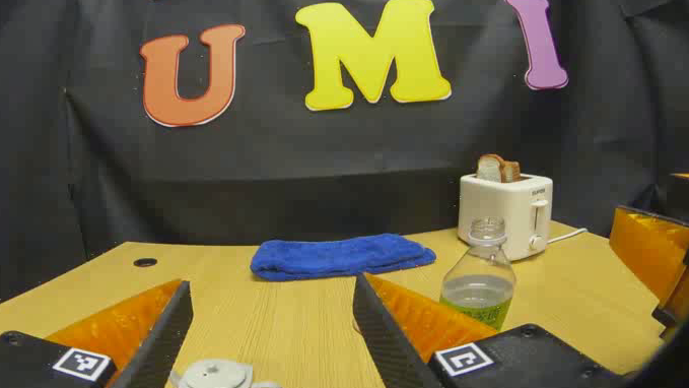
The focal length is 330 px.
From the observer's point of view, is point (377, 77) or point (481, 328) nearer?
point (481, 328)

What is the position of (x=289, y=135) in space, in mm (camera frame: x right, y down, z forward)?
(-128, -156, 745)

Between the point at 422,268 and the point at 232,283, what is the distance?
34.7cm

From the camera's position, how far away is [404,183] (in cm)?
75.2

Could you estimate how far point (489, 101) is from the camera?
70.0 centimetres

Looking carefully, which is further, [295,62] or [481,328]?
[295,62]

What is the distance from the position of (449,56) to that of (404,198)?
39.8 cm

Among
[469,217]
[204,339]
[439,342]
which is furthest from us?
[469,217]

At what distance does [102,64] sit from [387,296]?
104.0cm

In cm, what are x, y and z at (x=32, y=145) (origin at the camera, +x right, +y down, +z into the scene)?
(-86.7, -12.0, 59.1)

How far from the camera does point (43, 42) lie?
554 millimetres

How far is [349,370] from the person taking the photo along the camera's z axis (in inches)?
12.35

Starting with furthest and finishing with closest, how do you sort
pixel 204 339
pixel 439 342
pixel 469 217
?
pixel 469 217 → pixel 204 339 → pixel 439 342

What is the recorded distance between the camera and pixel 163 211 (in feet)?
2.53

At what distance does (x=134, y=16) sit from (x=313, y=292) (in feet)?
3.35

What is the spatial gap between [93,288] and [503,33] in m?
1.10

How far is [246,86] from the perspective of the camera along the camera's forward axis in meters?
0.73

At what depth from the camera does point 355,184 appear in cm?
75.1

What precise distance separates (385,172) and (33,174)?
0.96m

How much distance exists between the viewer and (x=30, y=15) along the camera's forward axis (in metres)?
0.48

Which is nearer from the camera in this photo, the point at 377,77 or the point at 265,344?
the point at 265,344

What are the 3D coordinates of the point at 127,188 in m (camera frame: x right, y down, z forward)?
(-0.602, 0.000, 0.763)

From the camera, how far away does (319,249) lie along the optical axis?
0.66 m
